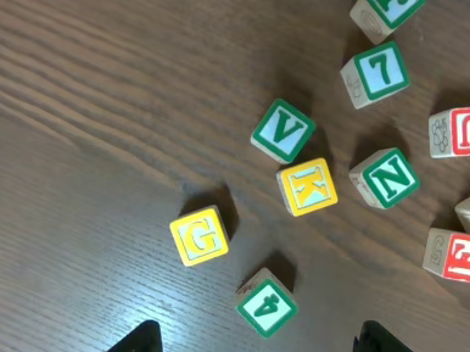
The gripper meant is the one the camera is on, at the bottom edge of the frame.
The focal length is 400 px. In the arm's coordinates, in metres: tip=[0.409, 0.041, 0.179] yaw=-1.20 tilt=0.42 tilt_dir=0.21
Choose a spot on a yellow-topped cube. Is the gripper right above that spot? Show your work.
Yellow-topped cube: at (197, 229)
Spot straight below the gripper: (235, 241)
Gap right in the picture ≈ -0.024 m
Gap up in the picture ≈ 0.012 m
Picture right, in the arm's axes = (cos(yaw), sin(yaw)) = (cos(-1.20), sin(-1.20)) = (0.362, -0.932)
Picture up, in the arm's axes = (-sin(yaw), cos(yaw)) = (0.932, 0.362)
Move = gap right * picture right + gap up * picture up = -0.024 * (0.362, -0.932) + 0.012 * (0.932, 0.362) = (0.002, 0.027) m
New position = tip + move = (0.409, 0.041) + (0.002, 0.027) = (0.411, 0.068) m
Length of the move = sqrt(0.002^2 + 0.027^2) = 0.027 m
Lined up (within 0.02 m)? 0.027 >= 0.02, so no
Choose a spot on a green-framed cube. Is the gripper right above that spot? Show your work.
Green-framed cube: at (284, 130)
Spot straight below the gripper: (235, 241)
Gap right in the picture ≈ 0.029 m
Gap up in the picture ≈ 0.074 m
Picture right, in the arm's axes = (cos(yaw), sin(yaw)) = (cos(-1.20), sin(-1.20)) = (0.362, -0.932)
Picture up, in the arm's axes = (-sin(yaw), cos(yaw)) = (0.932, 0.362)
Move = gap right * picture right + gap up * picture up = 0.029 * (0.362, -0.932) + 0.074 * (0.932, 0.362) = (0.079, 0.000) m
New position = tip + move = (0.409, 0.041) + (0.079, 0.000) = (0.488, 0.041) m
Length of the move = sqrt(0.079^2 + 0.000^2) = 0.079 m
Lined up (within 0.02 m)? 0.079 >= 0.02, so no
